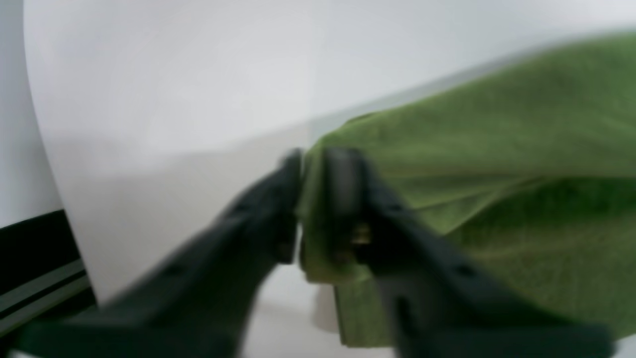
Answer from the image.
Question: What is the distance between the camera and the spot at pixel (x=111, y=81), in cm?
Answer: 21.5 cm

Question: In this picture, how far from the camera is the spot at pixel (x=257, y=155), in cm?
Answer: 20.7 cm

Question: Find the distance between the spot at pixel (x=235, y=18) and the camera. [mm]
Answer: 188 mm

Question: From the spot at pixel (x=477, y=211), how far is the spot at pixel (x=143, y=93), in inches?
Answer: 9.9 in

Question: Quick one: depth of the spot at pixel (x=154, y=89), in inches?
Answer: 8.3 in

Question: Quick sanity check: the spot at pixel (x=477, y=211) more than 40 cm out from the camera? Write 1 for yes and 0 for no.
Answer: 0

